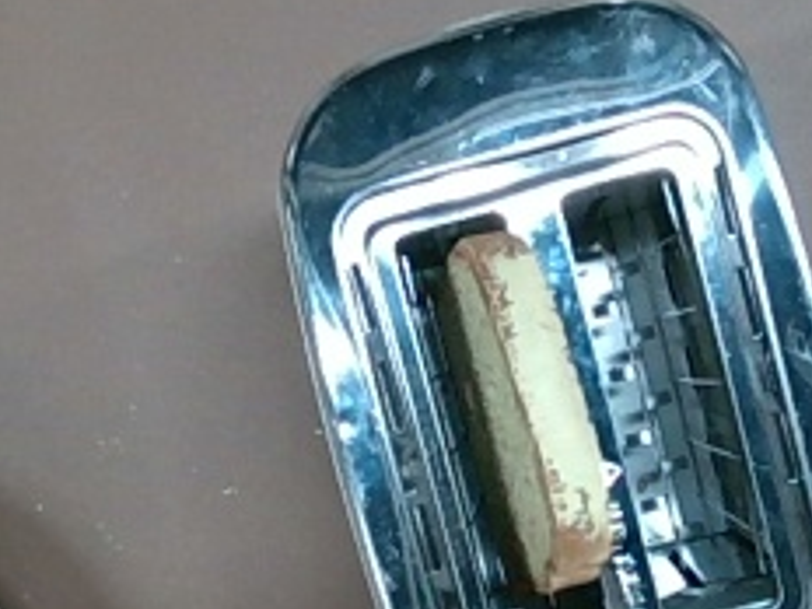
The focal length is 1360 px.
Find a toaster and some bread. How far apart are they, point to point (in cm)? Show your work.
Toaster: pixel (596, 134), depth: about 40.2 cm
Bread: pixel (540, 474), depth: about 38.0 cm
Gap across the image: about 10.2 cm
Depth gap = 40.2 - 38.0 = 2.2 cm
Total distance = sqrt(gap across the image^2 + depth gap^2) = sqrt(10.2^2 + 2.2^2) = 10.4 cm
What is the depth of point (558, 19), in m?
0.41
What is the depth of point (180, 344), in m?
0.60
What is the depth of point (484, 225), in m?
0.41
